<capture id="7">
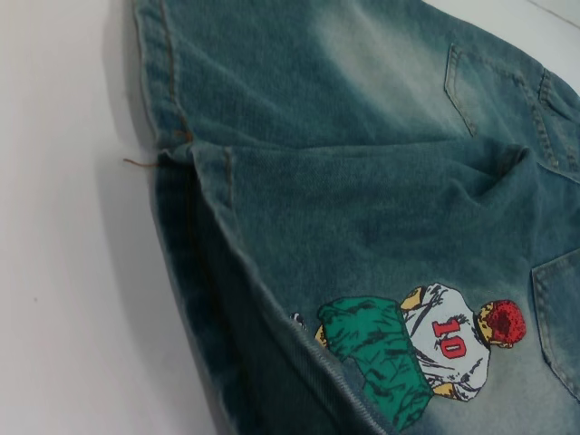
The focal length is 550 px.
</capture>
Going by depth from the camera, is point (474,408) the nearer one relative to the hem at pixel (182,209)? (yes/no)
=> no
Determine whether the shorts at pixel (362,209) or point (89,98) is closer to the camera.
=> point (89,98)
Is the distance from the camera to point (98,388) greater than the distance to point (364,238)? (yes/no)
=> no
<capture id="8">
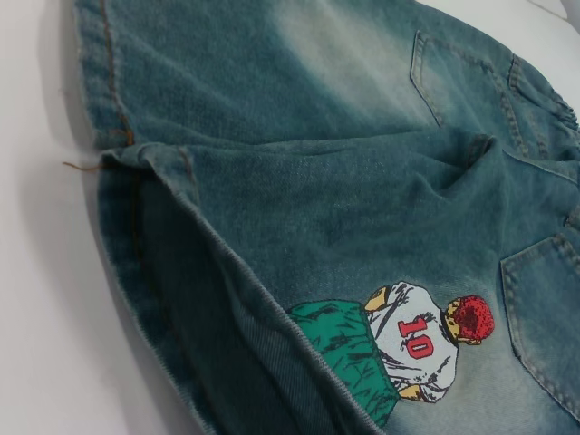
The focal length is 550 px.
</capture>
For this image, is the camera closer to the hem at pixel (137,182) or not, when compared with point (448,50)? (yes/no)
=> yes
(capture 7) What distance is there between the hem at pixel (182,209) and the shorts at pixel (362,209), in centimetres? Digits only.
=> 9.5
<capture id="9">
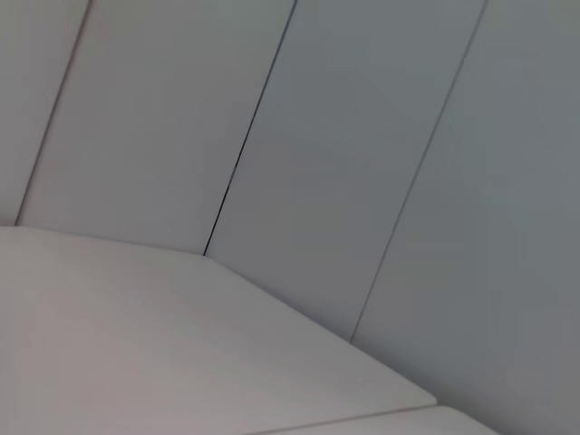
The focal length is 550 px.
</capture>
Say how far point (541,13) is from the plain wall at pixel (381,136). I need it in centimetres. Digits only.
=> 29.5
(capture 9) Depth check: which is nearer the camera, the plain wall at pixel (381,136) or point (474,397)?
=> point (474,397)
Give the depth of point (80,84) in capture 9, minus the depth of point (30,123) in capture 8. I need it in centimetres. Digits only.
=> 66.5
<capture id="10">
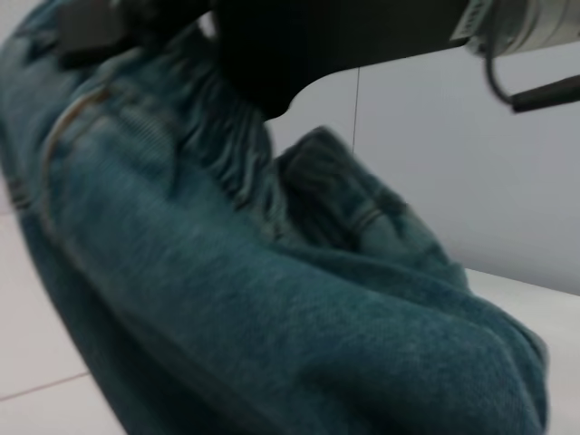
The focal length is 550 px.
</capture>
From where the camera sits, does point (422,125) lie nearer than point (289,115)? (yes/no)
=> yes
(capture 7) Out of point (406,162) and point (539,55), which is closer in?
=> point (406,162)
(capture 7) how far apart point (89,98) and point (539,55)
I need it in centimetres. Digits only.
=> 53.4
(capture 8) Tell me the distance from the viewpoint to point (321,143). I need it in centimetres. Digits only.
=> 26.7
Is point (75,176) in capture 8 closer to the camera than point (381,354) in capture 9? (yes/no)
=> yes
